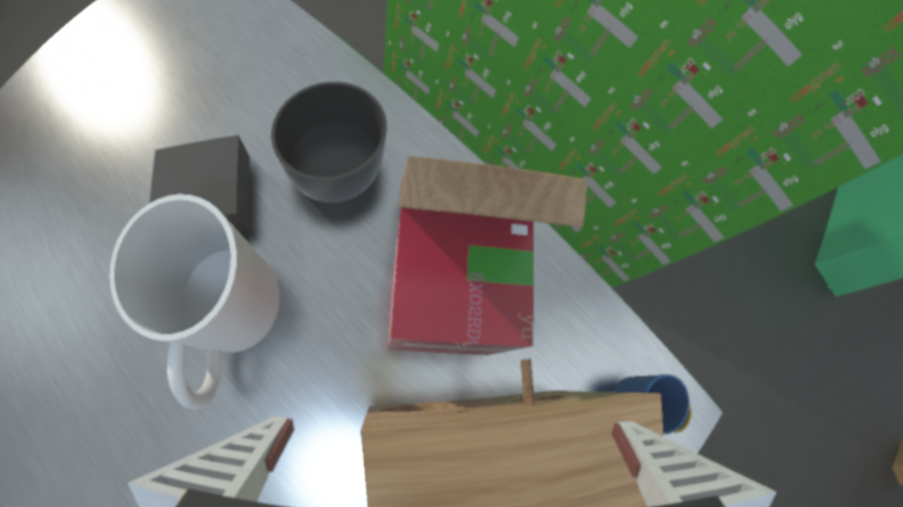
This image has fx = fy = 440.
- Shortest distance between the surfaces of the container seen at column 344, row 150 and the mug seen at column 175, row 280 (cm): 5.3
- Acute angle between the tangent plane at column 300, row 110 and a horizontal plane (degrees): 87
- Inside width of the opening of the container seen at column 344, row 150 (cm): 7.5
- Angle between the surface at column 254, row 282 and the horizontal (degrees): 90
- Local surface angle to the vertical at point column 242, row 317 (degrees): 0
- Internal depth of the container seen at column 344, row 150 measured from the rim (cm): 4.5
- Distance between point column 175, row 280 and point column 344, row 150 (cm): 15.9
